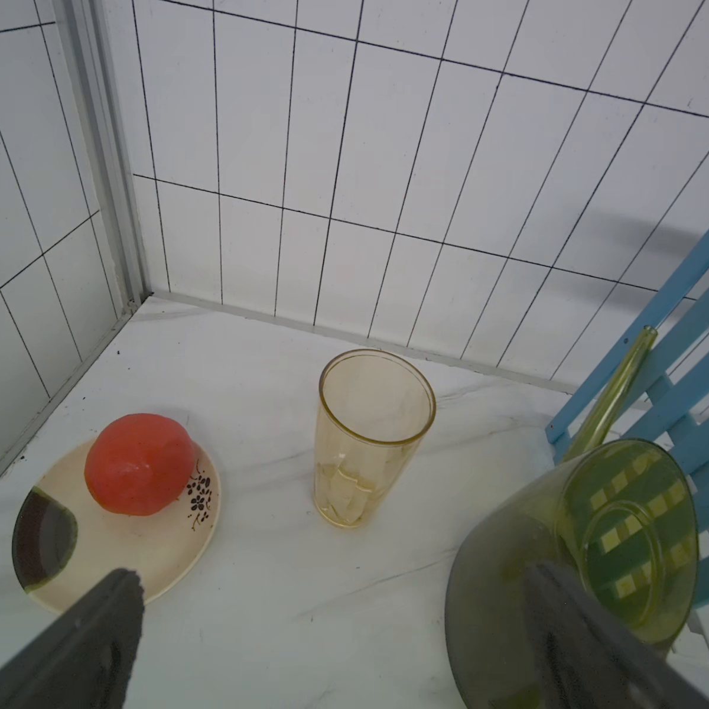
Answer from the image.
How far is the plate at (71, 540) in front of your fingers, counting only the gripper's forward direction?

about 0.152 m

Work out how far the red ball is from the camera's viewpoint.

about 0.298 m

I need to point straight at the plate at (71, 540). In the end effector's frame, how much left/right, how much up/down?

left 0.187 m and down 0.173 m

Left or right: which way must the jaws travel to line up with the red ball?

left

